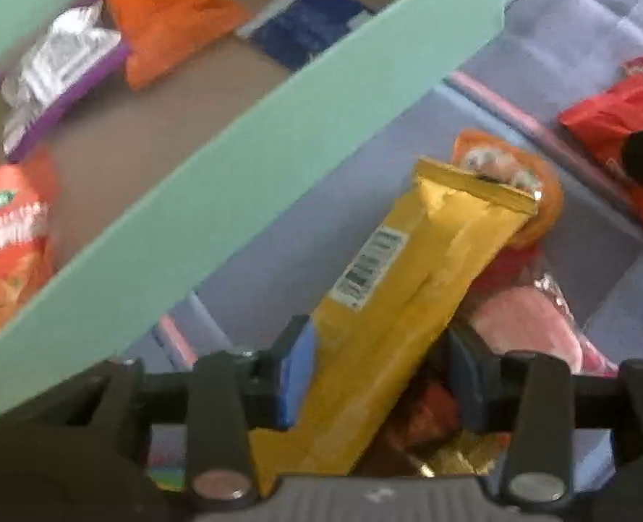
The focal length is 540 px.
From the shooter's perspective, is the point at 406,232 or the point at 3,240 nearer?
the point at 406,232

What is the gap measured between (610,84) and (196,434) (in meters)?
0.222

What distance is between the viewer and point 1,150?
0.910 ft

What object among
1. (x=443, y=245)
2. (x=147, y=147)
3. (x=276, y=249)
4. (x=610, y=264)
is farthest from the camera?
(x=147, y=147)

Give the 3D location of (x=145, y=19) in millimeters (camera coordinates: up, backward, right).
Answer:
(126, -257, -97)

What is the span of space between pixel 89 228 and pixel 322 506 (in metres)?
0.211

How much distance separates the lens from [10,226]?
0.758ft

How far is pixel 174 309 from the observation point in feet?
0.697

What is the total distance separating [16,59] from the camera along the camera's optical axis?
0.305 m

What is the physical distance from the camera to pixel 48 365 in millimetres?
181

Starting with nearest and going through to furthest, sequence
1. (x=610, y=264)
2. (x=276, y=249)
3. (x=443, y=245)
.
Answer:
1. (x=443, y=245)
2. (x=610, y=264)
3. (x=276, y=249)

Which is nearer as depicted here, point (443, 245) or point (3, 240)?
point (443, 245)

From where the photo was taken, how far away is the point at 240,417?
3.18 inches

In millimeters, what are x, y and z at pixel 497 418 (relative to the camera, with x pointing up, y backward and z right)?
(-32, -99, 34)

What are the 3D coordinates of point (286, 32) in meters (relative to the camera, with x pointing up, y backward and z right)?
(0.110, -0.243, -0.019)

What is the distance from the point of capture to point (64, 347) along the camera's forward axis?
0.593 feet

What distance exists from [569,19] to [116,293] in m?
0.238

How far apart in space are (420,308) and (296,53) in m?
0.148

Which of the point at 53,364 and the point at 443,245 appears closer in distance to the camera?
the point at 443,245

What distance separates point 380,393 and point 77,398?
8.3 centimetres

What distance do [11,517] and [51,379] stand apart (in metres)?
0.151

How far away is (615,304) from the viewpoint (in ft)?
0.555

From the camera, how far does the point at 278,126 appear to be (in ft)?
0.593
